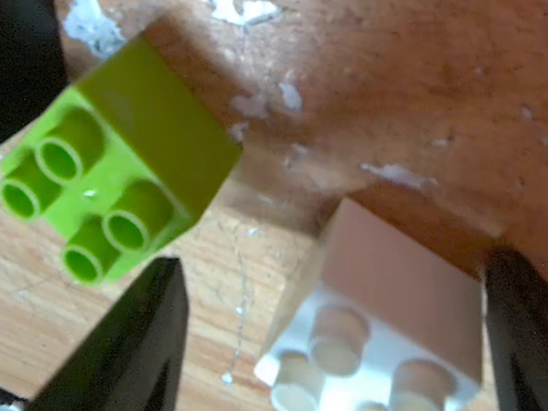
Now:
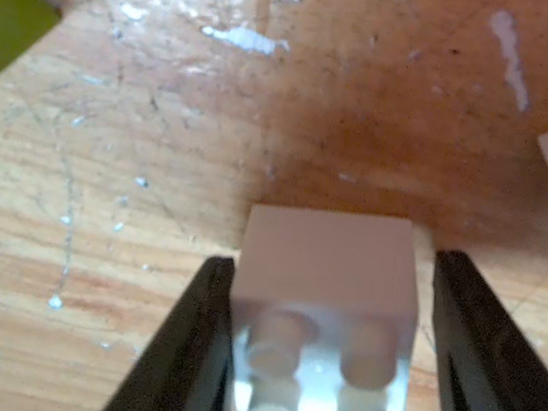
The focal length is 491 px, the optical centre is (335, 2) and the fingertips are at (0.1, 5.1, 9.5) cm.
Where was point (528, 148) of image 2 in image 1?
out of view
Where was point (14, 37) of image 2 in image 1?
[213, 177]
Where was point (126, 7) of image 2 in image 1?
[295, 145]
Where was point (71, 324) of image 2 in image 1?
[239, 399]
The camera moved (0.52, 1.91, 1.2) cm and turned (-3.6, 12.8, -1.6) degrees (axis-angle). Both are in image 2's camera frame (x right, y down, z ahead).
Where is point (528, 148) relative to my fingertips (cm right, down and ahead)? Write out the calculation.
In image 1: out of view, so can't triangulate
Depth ≈ 8.9 cm
Right of the camera ≈ 3.5 cm
Down from the camera ≈ 2.5 cm
From the fingertips = (right, down, depth) - fingertips = (3.5, 2.5, 8.9) - (0.1, 5.1, 9.5) = (3.4, -2.6, -0.6) cm
Is that point where the fingertips would close? no
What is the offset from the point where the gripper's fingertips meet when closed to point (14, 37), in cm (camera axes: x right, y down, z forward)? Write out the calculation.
In image 1: (213, 177)
Lens distortion: small, but non-square pixels can throw off triangulation
Depth ≈ 7.6 cm
Right of the camera = (x - centre x) * depth / focal length = (14 - 335) * 7.6 / 491 = -5.0 cm
Down from the camera = (y - centre y) * depth / focal length = (37 - 2) * 7.6 / 491 = 0.5 cm
From the fingertips = (right, down, depth) - fingertips = (-5.0, 0.5, 7.6) - (0.1, 5.1, 9.5) = (-5.1, -4.6, -1.9) cm
Is that point where the fingertips would close? no
